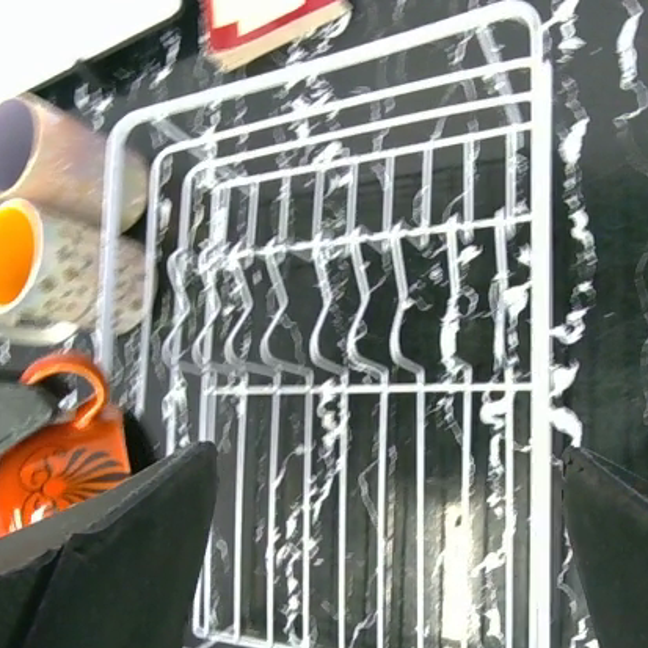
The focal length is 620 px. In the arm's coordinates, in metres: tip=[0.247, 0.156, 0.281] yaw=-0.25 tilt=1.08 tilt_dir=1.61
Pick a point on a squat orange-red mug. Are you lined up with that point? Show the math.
Squat orange-red mug: pixel (69, 462)
Going straight down, the gripper lands at: (589, 466)
Offset right in the image: about -0.150 m
Offset up in the image: about 0.002 m
Image right, in the arm's axes = (cos(yaw), sin(yaw)) = (cos(-0.25), sin(-0.25)) = (0.969, -0.247)
Image up, in the arm's axes = (-sin(yaw), cos(yaw)) = (0.247, 0.969)
Move = offset right * image right + offset up * image up = -0.150 * (0.969, -0.247) + 0.002 * (0.247, 0.969) = (-0.145, 0.039) m
Target = tip + move = (0.247, 0.156) + (-0.145, 0.039) = (0.102, 0.195) m
Length of the move = sqrt((-0.145)^2 + 0.039^2) = 0.150 m
Lined up (within 0.02 m)? 0.150 >= 0.02, so no
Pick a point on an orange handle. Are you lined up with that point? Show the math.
Orange handle: pixel (57, 364)
Going straight down, the gripper lands at: (589, 466)
Offset right in the image: about -0.150 m
Offset up in the image: about 0.039 m
Image right, in the arm's axes = (cos(yaw), sin(yaw)) = (cos(-0.25), sin(-0.25)) = (0.969, -0.247)
Image up, in the arm's axes = (-sin(yaw), cos(yaw)) = (0.247, 0.969)
Move = offset right * image right + offset up * image up = -0.150 * (0.969, -0.247) + 0.039 * (0.247, 0.969) = (-0.136, 0.075) m
Target = tip + move = (0.247, 0.156) + (-0.136, 0.075) = (0.111, 0.231) m
Length of the move = sqrt((-0.136)^2 + 0.075^2) = 0.155 m
Lined up (within 0.02 m)? 0.155 >= 0.02, so no
